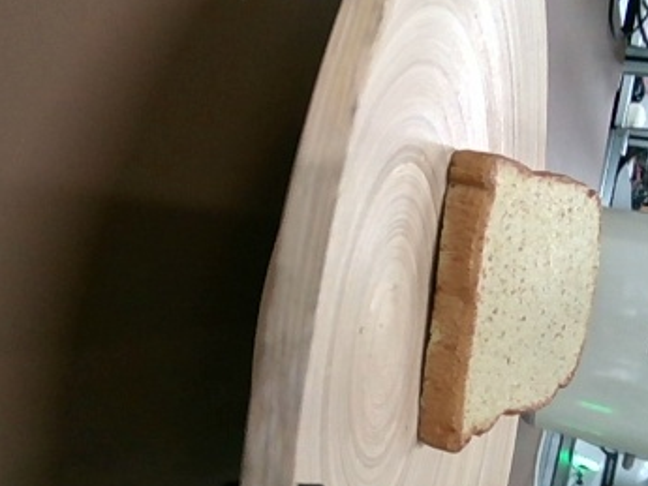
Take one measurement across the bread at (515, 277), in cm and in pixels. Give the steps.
Real size: about 10.1 cm
Edges: (498, 417), (529, 169)
Apparent size = sqrt((529 - 498)^2 + (417 - 169)^2) = 250 px
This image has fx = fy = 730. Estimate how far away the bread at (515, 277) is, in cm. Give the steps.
Depth = focal length * real size / apparent size = 730 * 10.1 / 250 = 29.5 cm
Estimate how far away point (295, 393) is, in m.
0.107
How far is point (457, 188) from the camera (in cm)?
26.0
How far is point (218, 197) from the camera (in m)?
0.178
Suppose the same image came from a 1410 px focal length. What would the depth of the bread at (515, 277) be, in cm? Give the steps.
Depth = focal length * real size / apparent size = 1410 * 10.1 / 250 = 57.0 cm
